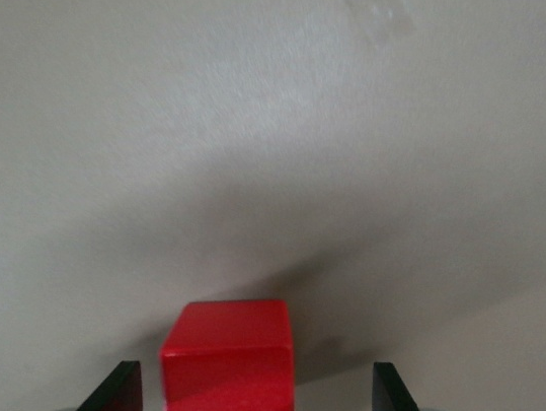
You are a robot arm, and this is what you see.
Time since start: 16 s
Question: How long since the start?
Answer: 16 seconds

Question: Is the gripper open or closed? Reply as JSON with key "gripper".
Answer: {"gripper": "open"}

Question: what depth is point (254, 365) at
Answer: about 13.9 centimetres

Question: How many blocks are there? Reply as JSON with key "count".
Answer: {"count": 1}

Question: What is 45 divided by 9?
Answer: It's five.

Question: How far away from the viewer does the red block @ (227, 379) sit?
Answer: about 13.9 centimetres

Question: What's the straight distance from point (437, 214) over to the red block @ (227, 379)?
Answer: about 12.1 centimetres

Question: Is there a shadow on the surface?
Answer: Yes, there is.

Question: Work out how far point (219, 139) is from point (63, 29).
Answer: about 8.1 centimetres

